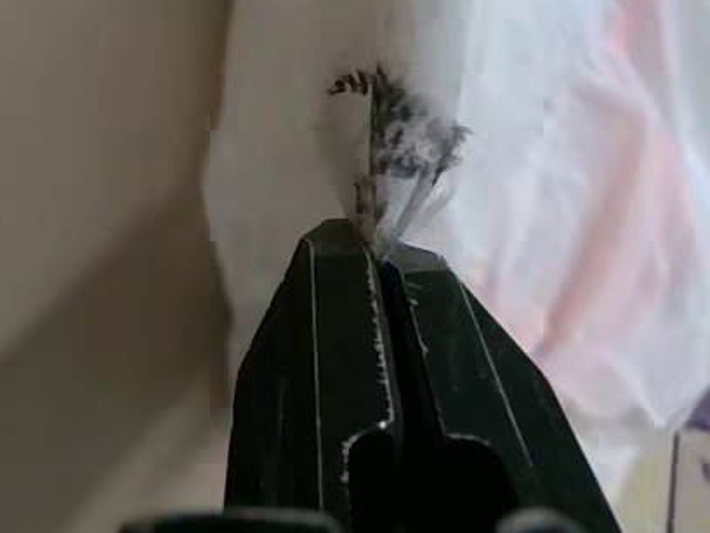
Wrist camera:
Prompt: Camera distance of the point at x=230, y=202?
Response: Around 105 mm.

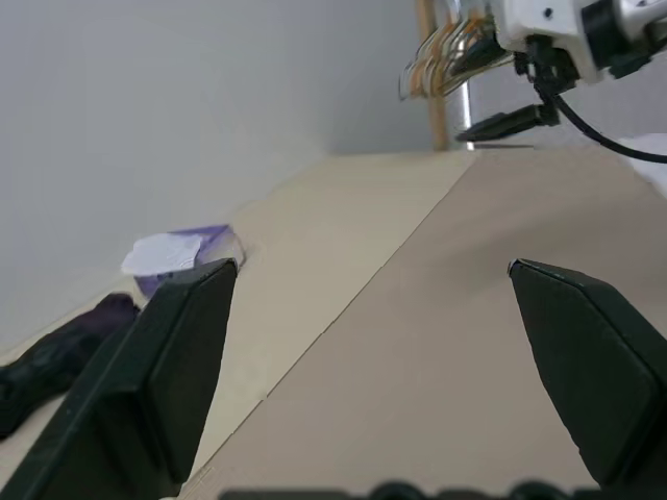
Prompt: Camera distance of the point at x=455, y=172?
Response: Around 711 mm.

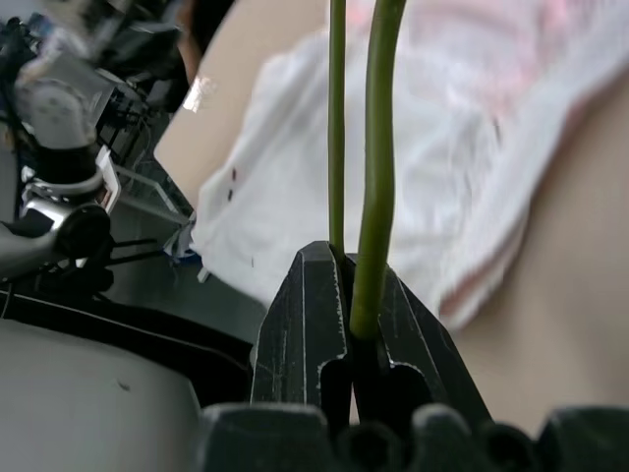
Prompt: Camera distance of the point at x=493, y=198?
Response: Around 199 mm.

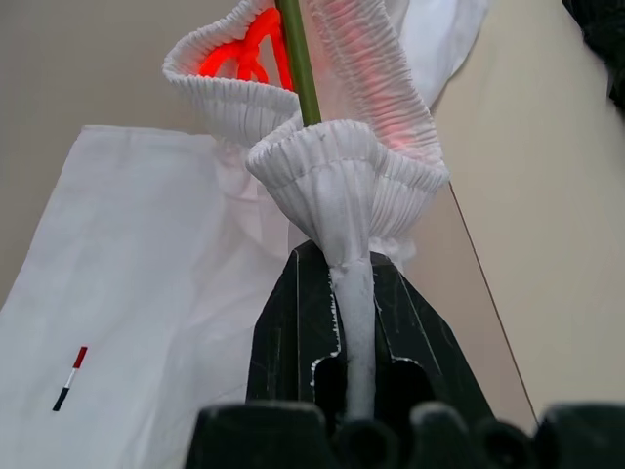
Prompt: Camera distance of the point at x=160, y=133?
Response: Around 273 mm.

